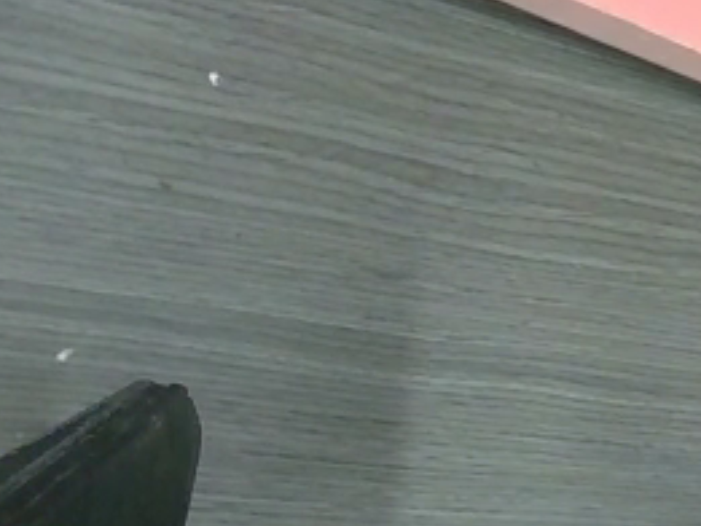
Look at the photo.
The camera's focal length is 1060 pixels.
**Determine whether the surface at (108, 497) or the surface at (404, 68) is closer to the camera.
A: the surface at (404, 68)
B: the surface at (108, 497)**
B

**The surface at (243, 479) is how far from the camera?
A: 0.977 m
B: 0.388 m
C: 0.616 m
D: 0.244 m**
D

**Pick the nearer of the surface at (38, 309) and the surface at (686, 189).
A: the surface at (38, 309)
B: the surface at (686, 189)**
A

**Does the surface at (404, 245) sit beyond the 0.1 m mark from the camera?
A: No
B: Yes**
B

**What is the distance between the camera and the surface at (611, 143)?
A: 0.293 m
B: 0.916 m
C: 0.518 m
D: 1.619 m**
A

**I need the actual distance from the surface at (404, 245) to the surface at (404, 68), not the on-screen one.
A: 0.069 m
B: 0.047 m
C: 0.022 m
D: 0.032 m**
B

